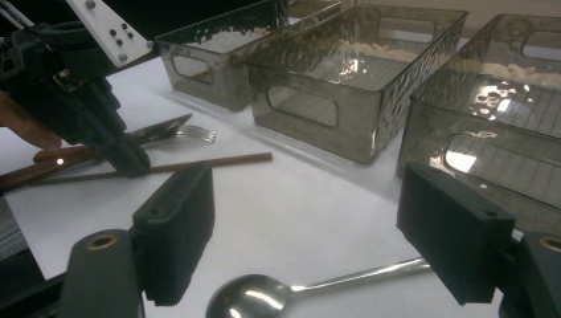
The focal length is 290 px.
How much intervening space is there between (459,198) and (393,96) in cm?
18.9

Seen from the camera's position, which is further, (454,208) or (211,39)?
(211,39)

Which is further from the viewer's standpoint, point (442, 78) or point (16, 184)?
point (16, 184)

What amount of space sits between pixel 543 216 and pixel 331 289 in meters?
0.14

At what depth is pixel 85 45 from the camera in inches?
8.04

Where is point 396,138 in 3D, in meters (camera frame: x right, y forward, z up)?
(0.120, 0.296, 0.021)

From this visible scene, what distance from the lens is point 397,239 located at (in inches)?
8.17

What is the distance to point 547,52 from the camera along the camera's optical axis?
0.34 meters

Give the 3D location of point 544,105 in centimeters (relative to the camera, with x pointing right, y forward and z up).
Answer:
(29.3, 31.7, 6.0)

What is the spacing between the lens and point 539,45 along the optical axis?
337 millimetres

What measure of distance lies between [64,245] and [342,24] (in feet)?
1.42

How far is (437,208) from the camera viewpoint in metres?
0.08

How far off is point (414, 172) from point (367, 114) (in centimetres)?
15.3

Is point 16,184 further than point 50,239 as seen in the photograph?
Yes

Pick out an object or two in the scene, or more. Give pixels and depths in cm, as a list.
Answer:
- metal spoon [252, 301]: 18.2 cm

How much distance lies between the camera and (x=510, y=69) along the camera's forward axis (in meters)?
0.36

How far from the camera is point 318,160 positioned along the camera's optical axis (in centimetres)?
28.3

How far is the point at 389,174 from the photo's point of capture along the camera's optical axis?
0.26 meters
